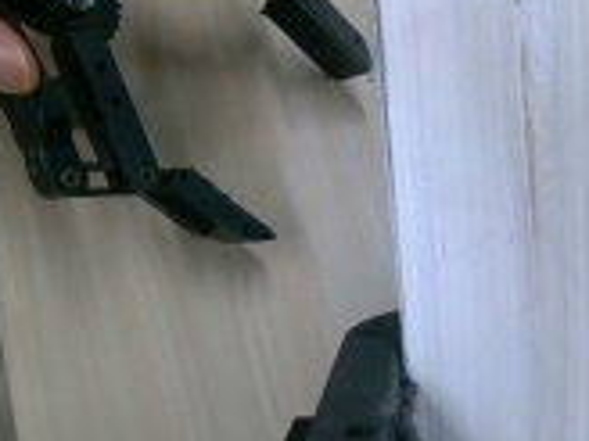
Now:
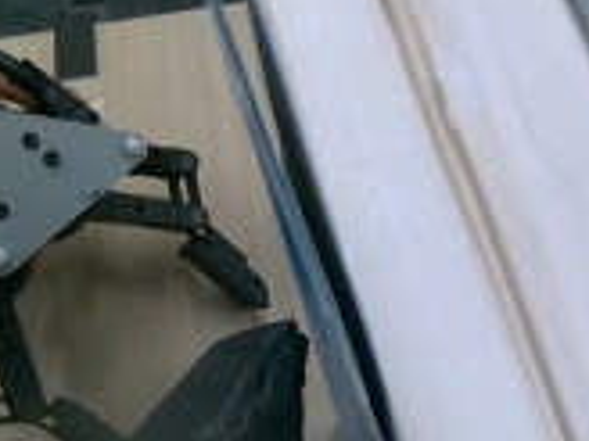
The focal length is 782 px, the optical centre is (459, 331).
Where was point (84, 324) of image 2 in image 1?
[155, 108]
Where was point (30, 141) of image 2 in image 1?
out of view
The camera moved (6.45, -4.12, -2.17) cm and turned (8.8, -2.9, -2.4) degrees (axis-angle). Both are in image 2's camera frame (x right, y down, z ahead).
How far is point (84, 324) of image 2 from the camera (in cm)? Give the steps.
Match in image 1: (155, 108)
Lens distortion: small
Without the rotation = (155, 108) rotated by (-8.8, 2.9, 2.4) degrees = (215, 225)
Shift in x = 215 − 84 = 131 px
Pixels from centre = 215 − 459 = -244 px
Depth = (focal length × move right − pixels from centre × move ahead) / shift = (782 × 6.45 − (-244) × (-2.17)) / 131 = (5043.9 − 529.48) / 131 = 4514.42 / 131 = 34.5 cm
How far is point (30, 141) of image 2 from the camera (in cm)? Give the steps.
Match in image 1: out of view, so can't triangulate
Depth by eye ≈ 22.7 cm
